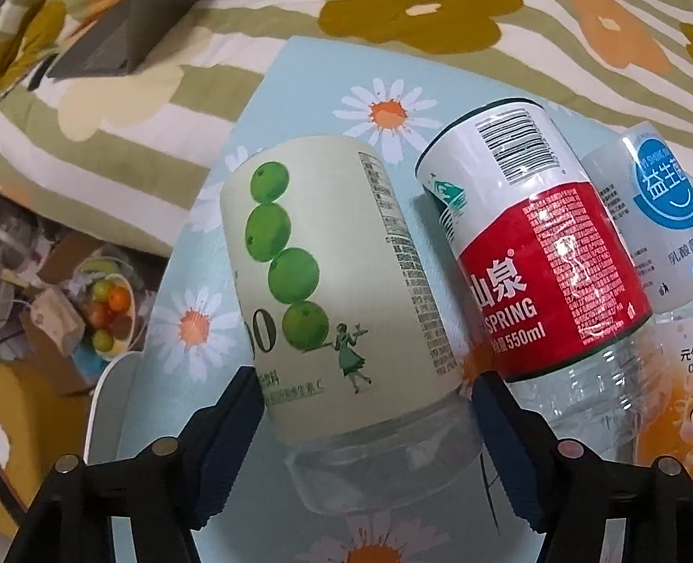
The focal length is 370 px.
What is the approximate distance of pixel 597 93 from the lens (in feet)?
1.241

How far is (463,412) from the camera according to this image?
10.0 cm

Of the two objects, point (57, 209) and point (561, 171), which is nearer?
point (561, 171)

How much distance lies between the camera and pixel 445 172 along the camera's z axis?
0.121m

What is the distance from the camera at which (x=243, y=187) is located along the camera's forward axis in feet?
0.350

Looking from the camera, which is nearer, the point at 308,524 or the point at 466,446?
the point at 466,446

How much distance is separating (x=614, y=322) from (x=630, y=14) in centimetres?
87.9

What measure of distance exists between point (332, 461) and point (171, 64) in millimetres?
566

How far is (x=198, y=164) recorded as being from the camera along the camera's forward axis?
0.434 metres

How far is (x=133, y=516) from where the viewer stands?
5.1 cm

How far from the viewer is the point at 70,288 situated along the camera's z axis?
0.699 metres

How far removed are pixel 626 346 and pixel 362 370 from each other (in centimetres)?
8.2

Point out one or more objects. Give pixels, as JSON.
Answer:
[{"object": "red-label water bottle", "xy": [540, 273]}]

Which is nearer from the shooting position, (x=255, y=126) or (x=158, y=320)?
(x=158, y=320)

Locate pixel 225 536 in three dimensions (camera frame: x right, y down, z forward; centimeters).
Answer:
(-5.6, 11.3, 12.9)

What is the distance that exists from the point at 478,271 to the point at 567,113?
0.148 metres

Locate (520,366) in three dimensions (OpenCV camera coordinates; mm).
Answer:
(56, 28, 108)

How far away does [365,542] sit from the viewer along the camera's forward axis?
129 mm
